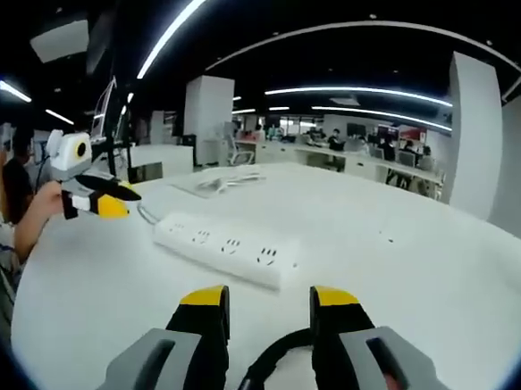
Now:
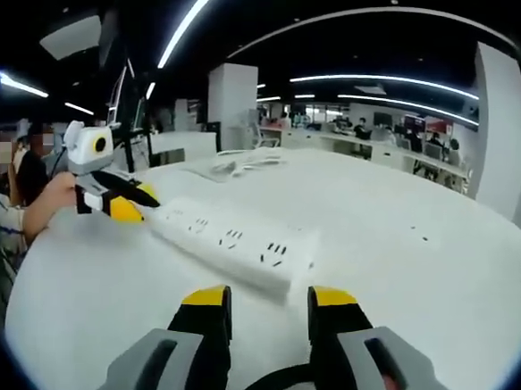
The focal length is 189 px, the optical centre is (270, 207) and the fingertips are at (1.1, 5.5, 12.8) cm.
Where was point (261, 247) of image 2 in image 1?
[256, 251]
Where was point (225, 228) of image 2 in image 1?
[223, 237]
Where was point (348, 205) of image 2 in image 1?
[324, 217]
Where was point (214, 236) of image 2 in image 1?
[215, 244]
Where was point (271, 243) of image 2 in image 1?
[263, 248]
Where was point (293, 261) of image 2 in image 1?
[282, 261]
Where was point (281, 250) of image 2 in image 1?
[272, 253]
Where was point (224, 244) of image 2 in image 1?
[226, 251]
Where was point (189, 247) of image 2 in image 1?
[188, 253]
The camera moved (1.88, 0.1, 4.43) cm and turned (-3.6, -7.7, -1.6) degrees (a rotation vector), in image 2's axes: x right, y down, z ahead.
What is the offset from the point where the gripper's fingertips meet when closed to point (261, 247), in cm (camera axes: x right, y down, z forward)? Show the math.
Same point in image 1: (256, 251)
Lens distortion: small
With the camera's turn undone = (256, 251) rotated by (3.6, 7.7, 1.6) degrees = (280, 239)
Disparity in x = 280 - 261 = 19 px
Pixels from centre = 280 - 270 = 10 px
Depth = (focal length × move right - pixels from centre × move ahead) / disparity = (189 × 1.88 - 10 × 4.43) / 19 = (355.32 - 44.3) / 19 = 311.02 / 19 = 16.4 cm
Right of the camera = (x - centre x) × depth / focal length = (261 - 270) × 16.4 / 189 = -0.8 cm
Down from the camera = (y - centre y) × depth / focal length = (247 - 207) × 16.4 / 189 = 3.5 cm
From the fingertips = (right, down, depth) - fingertips = (-0.8, 3.5, 16.4) - (1.1, 5.5, 12.8) = (-1.9, -2.0, 3.6) cm
Between the fingers? no
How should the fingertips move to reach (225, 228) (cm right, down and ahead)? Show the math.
Same point in image 1: (223, 237)
Lens distortion: small
With the camera's turn undone = (223, 237) rotated by (3.6, 7.7, 1.6) degrees = (249, 223)
Disparity in x = 249 - 225 = 24 px
Pixels from centre = 249 - 270 = -21 px
Depth = (focal length × move right - pixels from centre × move ahead) / disparity = (189 × 1.88 - (-21) × 4.43) / 24 = (355.32 - (-93.03)) / 24 = 448.35 / 24 = 18.7 cm
Right of the camera = (x - centre x) × depth / focal length = (225 - 270) × 18.7 / 189 = -4.5 cm
Down from the camera = (y - centre y) × depth / focal length = (228 - 207) × 18.7 / 189 = 2.1 cm
From the fingertips = (right, down, depth) - fingertips = (-4.5, 2.1, 18.7) - (1.1, 5.5, 12.8) = (-5.6, -3.4, 5.9) cm
Between the fingers? no
